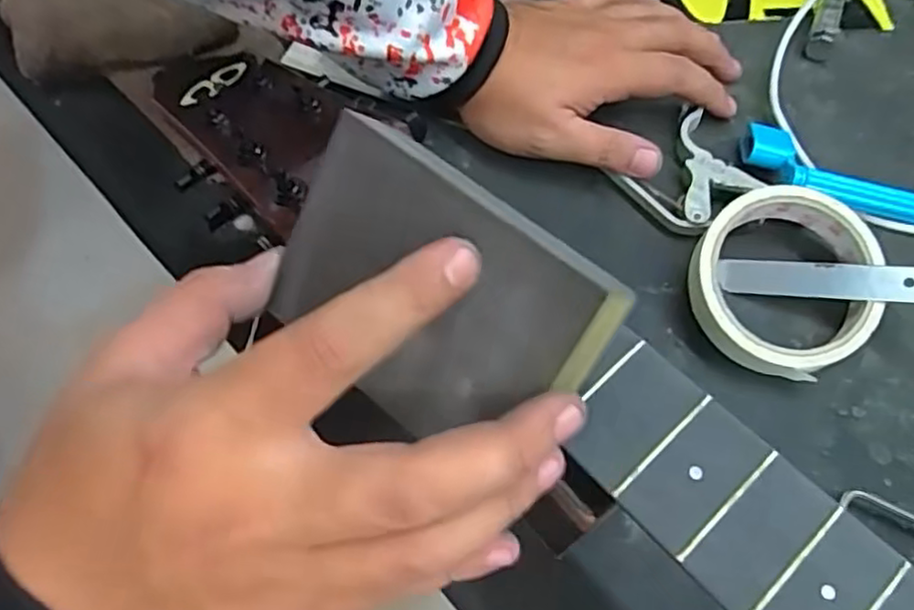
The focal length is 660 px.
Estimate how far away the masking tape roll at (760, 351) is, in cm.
32.8
